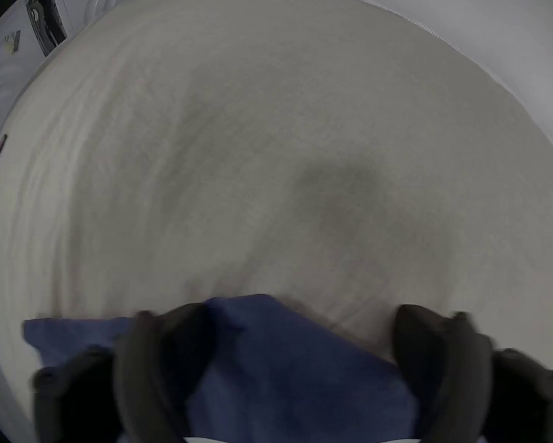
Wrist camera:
Question: Is the separation between the point at (268, 104) and the camera under 8 centimeters? Write 1 for yes and 0 for no.
Answer: 0

Question: Compute the depth of the point at (156, 71) in camera coordinates.
Answer: 13.1 centimeters

Question: What's the 3D distance the point at (156, 71) to the point at (414, 292)?
Answer: 23.6 centimeters

Question: Work out how far the point at (348, 103) is from the camera's viewpoint.
Answer: 12.0 centimeters

Question: What is the distance between the camera and the point at (368, 261)?
Answer: 9.0 centimeters

Question: Calculate the distance from the point at (304, 131) to the point at (268, 104).
Answer: 3.0 centimeters

